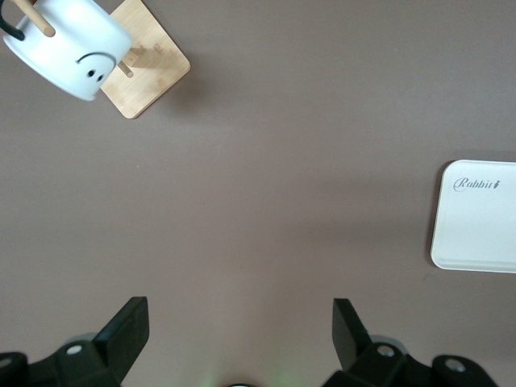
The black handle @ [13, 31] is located 332 mm from the end effector's fingertips.
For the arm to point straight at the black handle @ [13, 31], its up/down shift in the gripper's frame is 204 mm up.
